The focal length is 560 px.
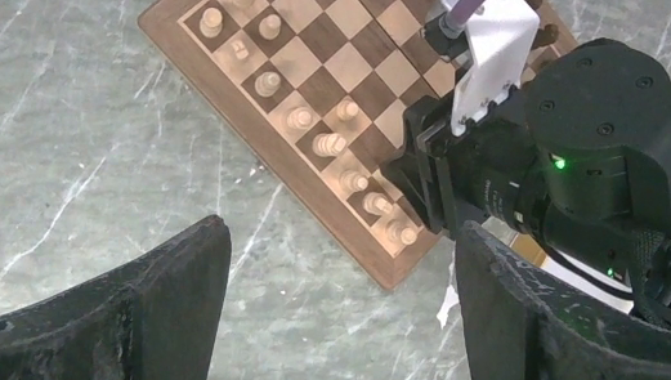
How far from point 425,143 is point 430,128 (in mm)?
11

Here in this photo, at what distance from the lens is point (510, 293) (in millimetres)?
92

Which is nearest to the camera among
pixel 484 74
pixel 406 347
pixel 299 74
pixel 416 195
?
pixel 484 74

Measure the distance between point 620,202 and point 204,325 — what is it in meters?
0.18

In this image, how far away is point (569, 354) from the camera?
6.7 centimetres

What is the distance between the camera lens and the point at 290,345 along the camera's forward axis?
1.544 ft

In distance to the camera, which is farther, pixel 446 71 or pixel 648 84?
pixel 446 71

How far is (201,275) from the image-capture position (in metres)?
0.12

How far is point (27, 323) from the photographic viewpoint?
0.261 ft

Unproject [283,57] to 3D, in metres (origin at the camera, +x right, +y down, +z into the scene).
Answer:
(-0.040, -0.104, 0.431)

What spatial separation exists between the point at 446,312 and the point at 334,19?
27.5 cm

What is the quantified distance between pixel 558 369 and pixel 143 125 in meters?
0.41

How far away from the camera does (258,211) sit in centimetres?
45.8

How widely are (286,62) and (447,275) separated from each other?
23.6 cm

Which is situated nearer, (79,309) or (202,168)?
(79,309)

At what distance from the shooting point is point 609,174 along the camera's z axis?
0.22 metres

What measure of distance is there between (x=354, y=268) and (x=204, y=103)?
7.30 inches

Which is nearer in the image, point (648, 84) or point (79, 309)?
point (79, 309)

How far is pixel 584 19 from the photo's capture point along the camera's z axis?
0.53m

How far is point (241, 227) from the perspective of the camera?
45.5cm

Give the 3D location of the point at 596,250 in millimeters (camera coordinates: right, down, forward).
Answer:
(126, 29, 262)

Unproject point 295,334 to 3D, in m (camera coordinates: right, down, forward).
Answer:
(-0.032, 0.119, 0.471)

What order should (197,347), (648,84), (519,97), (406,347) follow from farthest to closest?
(406,347) > (519,97) > (648,84) > (197,347)
